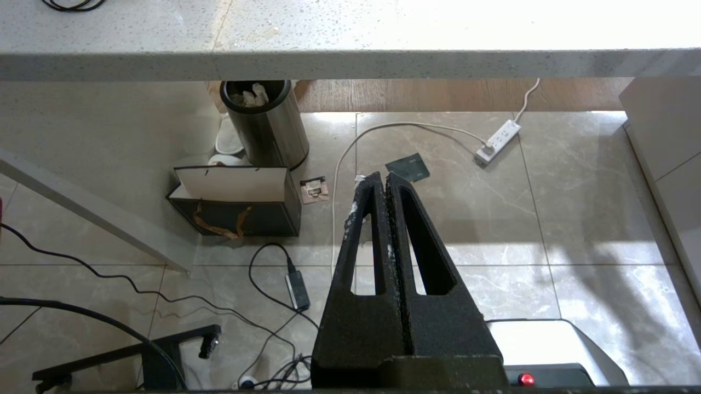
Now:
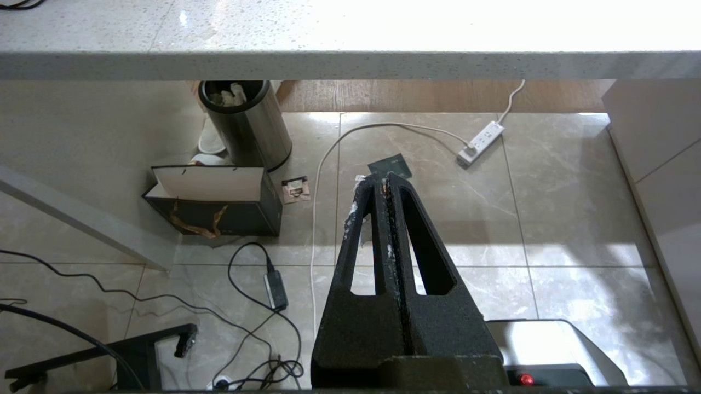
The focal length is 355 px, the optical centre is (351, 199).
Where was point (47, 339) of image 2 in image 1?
[70, 340]
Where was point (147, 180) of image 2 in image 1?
[170, 181]
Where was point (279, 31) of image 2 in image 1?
[341, 31]
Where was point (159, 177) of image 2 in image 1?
[181, 178]
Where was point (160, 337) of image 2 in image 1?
[184, 339]
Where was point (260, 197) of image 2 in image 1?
[284, 198]
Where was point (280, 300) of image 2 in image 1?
[302, 301]
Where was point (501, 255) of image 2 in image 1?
[522, 253]
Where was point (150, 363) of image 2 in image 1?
[175, 364]
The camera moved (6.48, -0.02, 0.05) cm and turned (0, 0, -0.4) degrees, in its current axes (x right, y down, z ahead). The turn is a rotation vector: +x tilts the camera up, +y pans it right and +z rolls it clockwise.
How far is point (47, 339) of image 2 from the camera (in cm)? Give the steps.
Match in image 1: (70, 340)
Lens distortion: small
Corrected for the turn = (70, 340) rotated by (0, 0, 0.4) degrees = (69, 338)
Disparity in x = 69 − 47 = 22 px
Pixels from centre = 69 − 351 = -282 px
Depth = (focal length × move right − pixels from centre × move ahead) ÷ disparity = (355 × 6.48 − (-282) × 0.05) ÷ 22 = (2300.4 − (-14.1)) ÷ 22 = 2314.5 ÷ 22 = 105.2 cm
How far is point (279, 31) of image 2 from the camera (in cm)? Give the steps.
Match in image 1: (341, 31)
Lens distortion: small
Corrected for the turn = (341, 31) rotated by (0, 0, 0.4) degrees = (342, 31)
Disparity in x = 342 − 279 = 63 px
Pixels from centre = 342 − 351 = -9 px
Depth = (focal length × move right − pixels from centre × move ahead) ÷ disparity = (355 × 6.48 − (-9) × 0.05) ÷ 63 = (2300.4 − (-0.45)) ÷ 63 = 2300.85 ÷ 63 = 36.5 cm
